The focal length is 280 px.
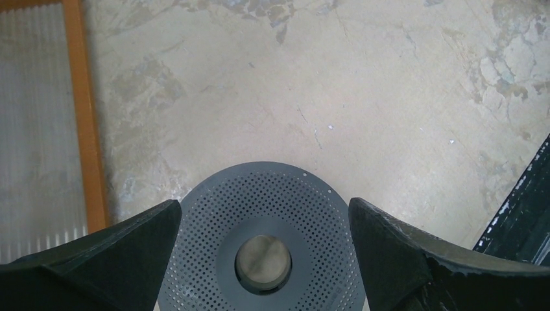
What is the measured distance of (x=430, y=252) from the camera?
7.8 centimetres

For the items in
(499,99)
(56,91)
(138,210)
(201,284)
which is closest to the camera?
(201,284)

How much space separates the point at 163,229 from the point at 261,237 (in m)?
0.161

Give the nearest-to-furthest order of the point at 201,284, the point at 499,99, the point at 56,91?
the point at 201,284 → the point at 56,91 → the point at 499,99

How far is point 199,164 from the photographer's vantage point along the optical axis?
34.6 centimetres

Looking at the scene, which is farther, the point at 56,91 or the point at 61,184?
the point at 56,91

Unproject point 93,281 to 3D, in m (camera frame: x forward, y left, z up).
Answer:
(0.077, 0.052, -0.035)

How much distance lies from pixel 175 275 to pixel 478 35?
51.5 cm

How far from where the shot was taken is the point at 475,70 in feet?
1.312

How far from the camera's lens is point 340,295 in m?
0.256

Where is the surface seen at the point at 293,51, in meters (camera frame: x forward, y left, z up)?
(0.391, -0.020, 0.150)

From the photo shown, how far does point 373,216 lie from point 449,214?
0.296 m

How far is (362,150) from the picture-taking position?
0.362m

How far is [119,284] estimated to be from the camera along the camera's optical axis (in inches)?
3.56

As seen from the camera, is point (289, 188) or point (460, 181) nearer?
point (289, 188)

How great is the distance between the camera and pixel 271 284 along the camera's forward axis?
0.881 ft

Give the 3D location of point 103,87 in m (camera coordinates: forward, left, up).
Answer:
(0.363, 0.231, 0.092)

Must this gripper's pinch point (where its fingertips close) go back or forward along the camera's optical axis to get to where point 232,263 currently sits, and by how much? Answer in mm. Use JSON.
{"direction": "forward", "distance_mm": 110}

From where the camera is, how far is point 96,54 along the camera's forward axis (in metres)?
0.374

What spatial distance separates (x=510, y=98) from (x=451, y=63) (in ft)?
0.311

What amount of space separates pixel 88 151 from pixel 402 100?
401 mm

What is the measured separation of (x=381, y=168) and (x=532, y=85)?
26.6 centimetres

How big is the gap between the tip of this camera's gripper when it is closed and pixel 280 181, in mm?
131

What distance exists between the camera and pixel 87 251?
0.079m

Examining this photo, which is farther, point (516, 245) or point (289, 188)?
point (516, 245)

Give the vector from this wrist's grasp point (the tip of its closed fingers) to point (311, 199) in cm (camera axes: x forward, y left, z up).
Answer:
(12.8, -4.0, -1.6)

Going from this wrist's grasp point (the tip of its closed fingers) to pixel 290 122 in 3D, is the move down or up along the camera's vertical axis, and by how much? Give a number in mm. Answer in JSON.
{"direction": "up", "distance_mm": 72}
